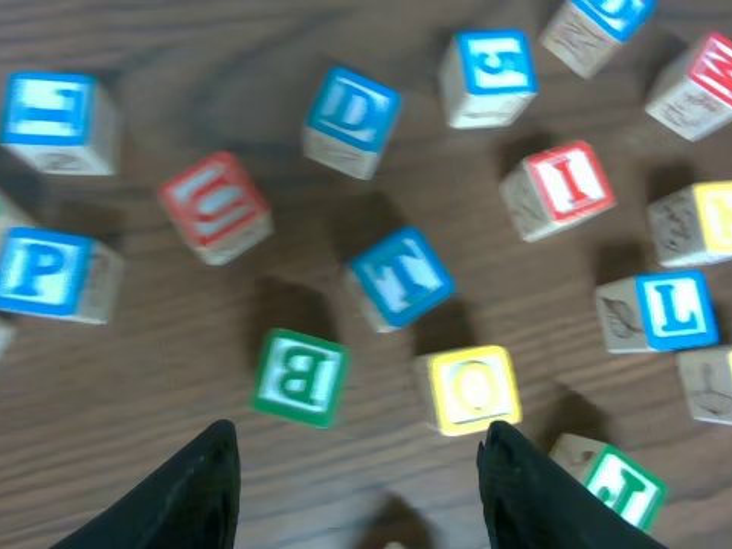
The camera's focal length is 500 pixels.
**Question:** Which horizontal direction does the green-topped block seen at <302, 360> take toward the yellow-faced block seen at <468, 374> in this image, right or left?
**Answer:** right

**Question:** If the gripper moves 5cm forward, will its fingertips undershoot the yellow-faced block seen at <468, 374>?
**Answer:** yes

**Question:** Looking at this image, if the gripper moves 10cm forward, will the fingertips stop short of the green-topped block seen at <302, 360>?
**Answer:** no

